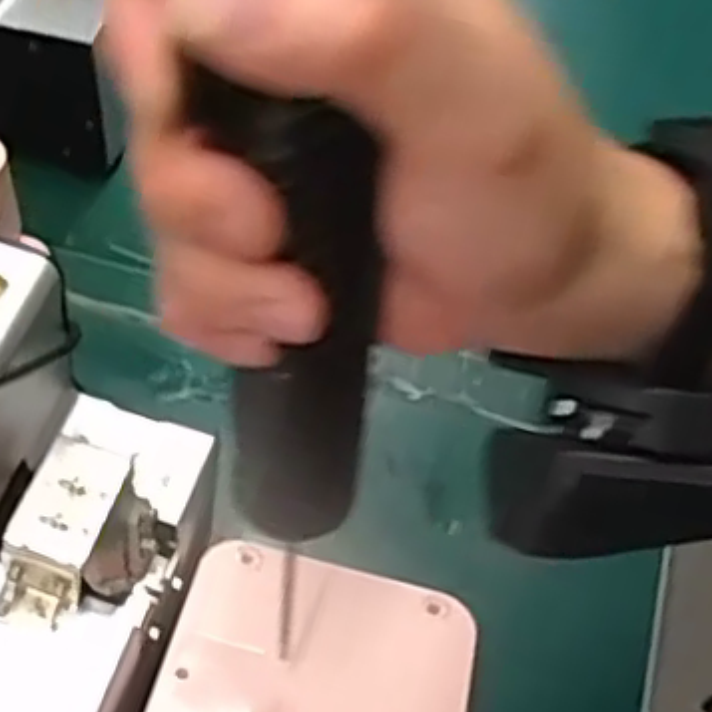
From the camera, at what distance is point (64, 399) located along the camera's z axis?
0.381m

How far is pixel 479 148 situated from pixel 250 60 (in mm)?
44

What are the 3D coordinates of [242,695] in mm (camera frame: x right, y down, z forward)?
(-37, 110, 354)

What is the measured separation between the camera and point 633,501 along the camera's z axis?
10.73 inches

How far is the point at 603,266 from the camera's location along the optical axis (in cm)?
24.8

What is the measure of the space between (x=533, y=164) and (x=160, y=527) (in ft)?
0.639

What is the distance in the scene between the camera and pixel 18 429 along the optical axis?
370mm

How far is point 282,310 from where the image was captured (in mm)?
229

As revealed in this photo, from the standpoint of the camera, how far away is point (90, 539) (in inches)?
12.81

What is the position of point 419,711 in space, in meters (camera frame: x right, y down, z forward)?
(0.020, 0.115, 0.360)

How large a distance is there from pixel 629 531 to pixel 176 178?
138mm

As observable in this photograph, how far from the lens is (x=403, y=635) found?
0.382 meters

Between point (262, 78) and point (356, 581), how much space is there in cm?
24.4

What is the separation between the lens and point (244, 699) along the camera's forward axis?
0.353 meters

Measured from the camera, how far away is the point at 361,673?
368 mm

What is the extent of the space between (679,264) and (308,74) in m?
0.109

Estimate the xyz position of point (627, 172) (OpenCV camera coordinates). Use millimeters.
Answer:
(56, -38, 257)
